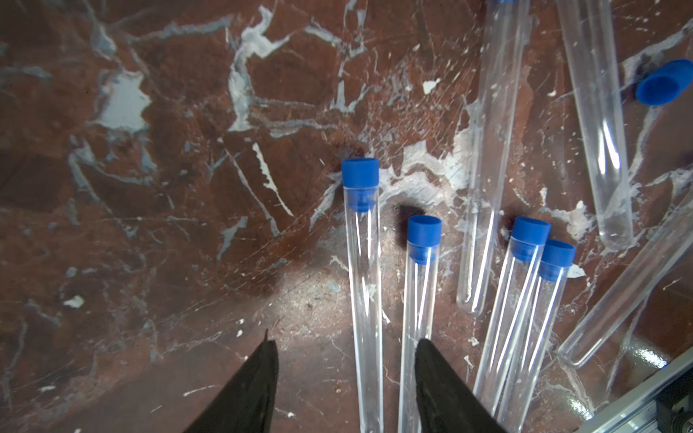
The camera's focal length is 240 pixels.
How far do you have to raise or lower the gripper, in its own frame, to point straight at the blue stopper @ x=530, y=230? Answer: Up: 1.0 inches.
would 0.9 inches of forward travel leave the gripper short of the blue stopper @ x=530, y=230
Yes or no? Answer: Yes.
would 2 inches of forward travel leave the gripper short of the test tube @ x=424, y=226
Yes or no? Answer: No.
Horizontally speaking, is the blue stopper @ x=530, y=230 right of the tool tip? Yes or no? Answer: Yes.
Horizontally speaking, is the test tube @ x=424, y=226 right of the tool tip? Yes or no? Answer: Yes.
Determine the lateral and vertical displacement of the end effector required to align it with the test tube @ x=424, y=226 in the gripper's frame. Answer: Right: 1.4 inches; up: 1.4 inches.
